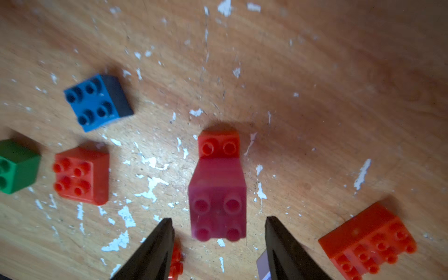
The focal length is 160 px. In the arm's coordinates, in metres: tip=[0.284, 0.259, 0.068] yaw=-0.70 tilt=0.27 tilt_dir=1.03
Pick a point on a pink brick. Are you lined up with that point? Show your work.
Pink brick: at (217, 194)
Spot straight below the gripper: (220, 226)
Error right in the image ≈ -0.001 m
Error up in the image ≈ 0.025 m
Image right, in the arm's axes = (cos(yaw), sin(yaw)) = (cos(-0.70), sin(-0.70)) = (0.765, -0.644)
Image up, in the arm's axes = (-sin(yaw), cos(yaw)) = (0.644, 0.765)
Move = error right × image right + error up × image up = -0.001 × (0.765, -0.644) + 0.025 × (0.644, 0.765) = (0.015, 0.020) m
Target = tip + move = (0.284, 0.259) + (0.015, 0.020) = (0.299, 0.279) m
Distance to move = √(0.015² + 0.020²) = 0.025 m
Lined up (within 0.02 m)? 0.025 ≥ 0.02, so no
